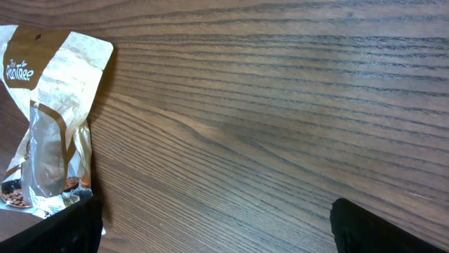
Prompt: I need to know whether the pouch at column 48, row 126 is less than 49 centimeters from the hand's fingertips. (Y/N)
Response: Y

